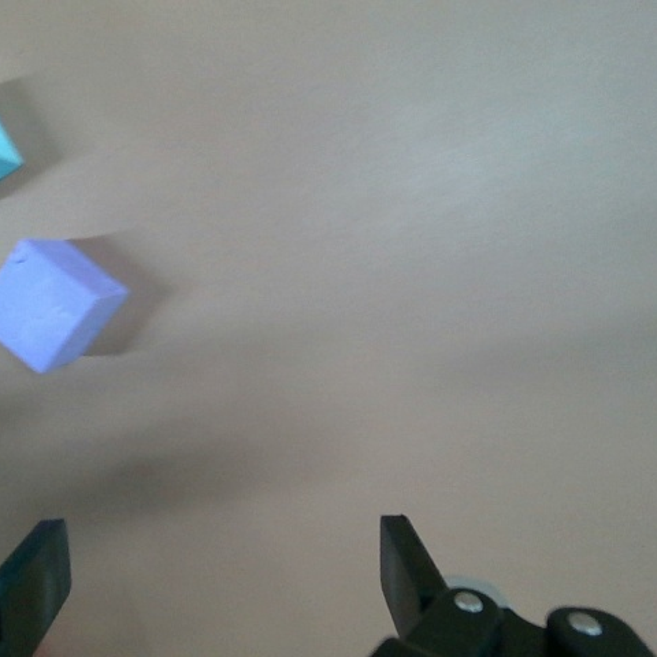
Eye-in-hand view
Before I pick it up, is the purple block at pixel (47, 304) wider than 10 cm? (Y/N) N
